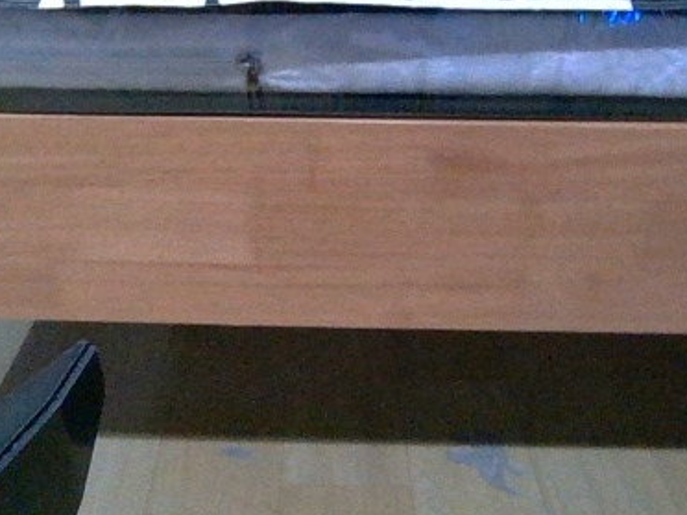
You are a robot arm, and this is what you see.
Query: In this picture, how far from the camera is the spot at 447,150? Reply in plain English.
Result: 429 millimeters.
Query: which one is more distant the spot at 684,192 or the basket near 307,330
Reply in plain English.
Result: I can't tell, because I don't see any basket.
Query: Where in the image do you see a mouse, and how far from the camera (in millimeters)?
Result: No mouse in view, so I can't say.
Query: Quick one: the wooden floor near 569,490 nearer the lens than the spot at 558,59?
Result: no
